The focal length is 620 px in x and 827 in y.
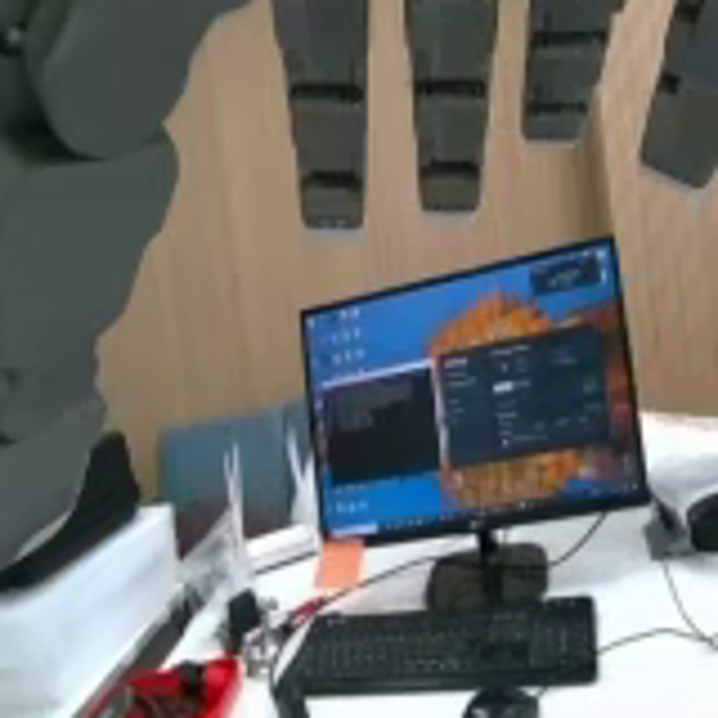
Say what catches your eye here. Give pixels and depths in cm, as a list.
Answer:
- monitor (477, 392): 101.3 cm

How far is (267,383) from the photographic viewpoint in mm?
2879

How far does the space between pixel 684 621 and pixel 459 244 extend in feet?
6.564

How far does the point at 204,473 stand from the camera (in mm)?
2697

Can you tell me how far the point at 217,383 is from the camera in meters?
2.912

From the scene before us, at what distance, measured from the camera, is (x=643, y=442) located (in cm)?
101.1

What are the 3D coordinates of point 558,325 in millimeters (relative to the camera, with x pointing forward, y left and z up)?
(973, -323, 41)

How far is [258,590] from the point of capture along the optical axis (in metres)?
1.256

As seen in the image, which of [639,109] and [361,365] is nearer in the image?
[361,365]

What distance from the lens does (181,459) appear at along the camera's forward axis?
8.969 ft

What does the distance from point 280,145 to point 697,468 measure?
2.193 metres

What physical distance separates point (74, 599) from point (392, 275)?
6.170ft

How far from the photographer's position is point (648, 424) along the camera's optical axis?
1028 millimetres

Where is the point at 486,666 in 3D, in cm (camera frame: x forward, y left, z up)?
(80.3, -16.9, -30.5)

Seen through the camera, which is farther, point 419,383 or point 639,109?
point 639,109

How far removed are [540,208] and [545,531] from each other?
1.708 m

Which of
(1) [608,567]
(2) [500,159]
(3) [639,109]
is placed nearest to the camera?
(1) [608,567]

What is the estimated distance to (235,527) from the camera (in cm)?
121.4
